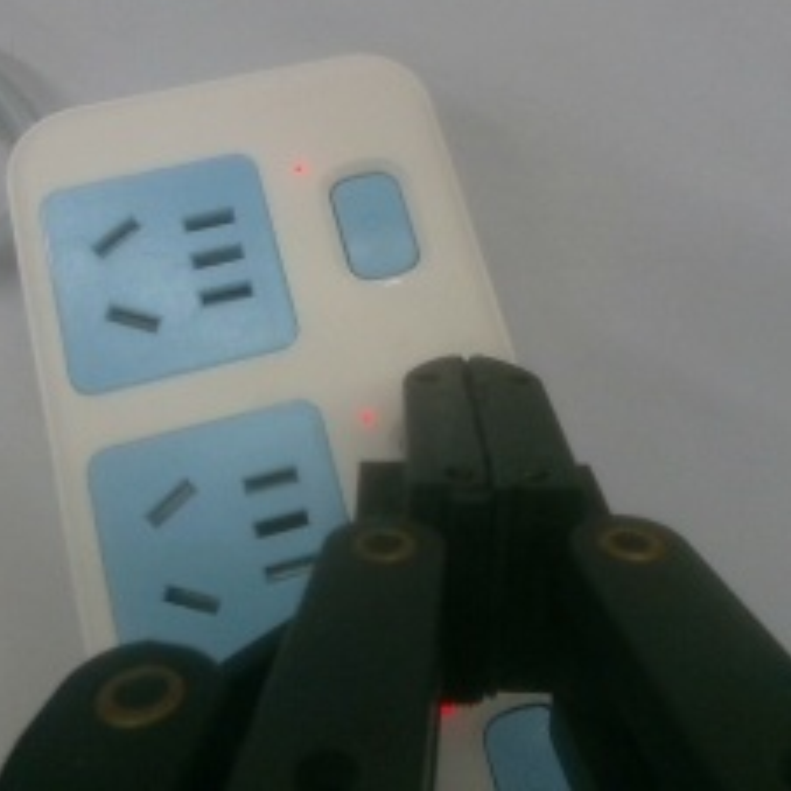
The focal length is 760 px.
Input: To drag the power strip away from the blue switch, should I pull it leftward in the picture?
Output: yes
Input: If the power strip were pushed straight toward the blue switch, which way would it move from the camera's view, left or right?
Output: right
